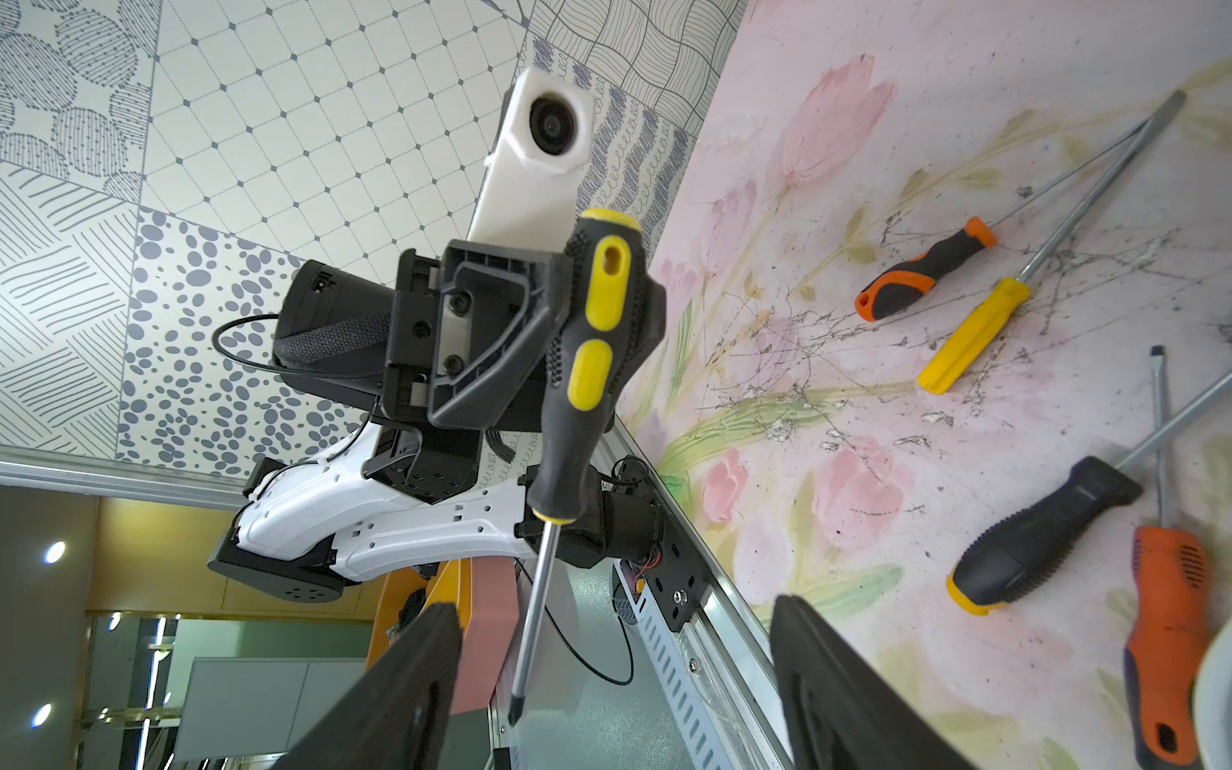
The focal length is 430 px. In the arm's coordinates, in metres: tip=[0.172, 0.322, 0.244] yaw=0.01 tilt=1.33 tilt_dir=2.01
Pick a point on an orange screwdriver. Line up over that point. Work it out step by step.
Orange screwdriver: pixel (913, 276)
Spot straight below the gripper: (1069, 666)
Gap right in the image: about 0.026 m (measured parallel to the ground, though from here the point appears left of the landing spot)
Gap up in the image: about 0.192 m
Image right, in the arm's axes = (cos(yaw), sin(yaw)) = (cos(0.01), sin(0.01)) = (1.000, 0.010)
Image up, in the arm's axes = (-sin(yaw), cos(yaw)) = (-0.010, 1.000)
Move = gap right * image right + gap up * image up = 0.026 * (1.000, 0.010) + 0.192 * (-0.010, 1.000) = (0.024, 0.192) m
New position = tip + move = (0.172, 0.322) + (0.024, 0.192) = (0.196, 0.514) m
Distance to move = sqrt(0.024^2 + 0.192^2) = 0.193 m
Lined up already (within 0.02 m)? 0.193 >= 0.02, so no
